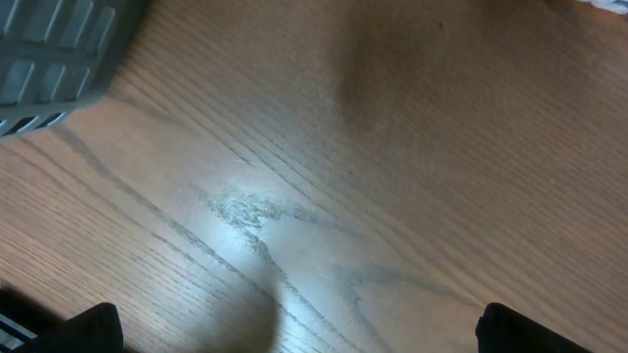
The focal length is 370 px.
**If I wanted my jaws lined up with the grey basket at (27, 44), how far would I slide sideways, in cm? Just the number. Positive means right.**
-11.5

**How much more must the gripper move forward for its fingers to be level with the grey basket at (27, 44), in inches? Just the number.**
3.9

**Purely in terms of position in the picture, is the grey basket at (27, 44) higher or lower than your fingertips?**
higher

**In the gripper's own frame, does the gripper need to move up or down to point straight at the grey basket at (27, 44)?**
up

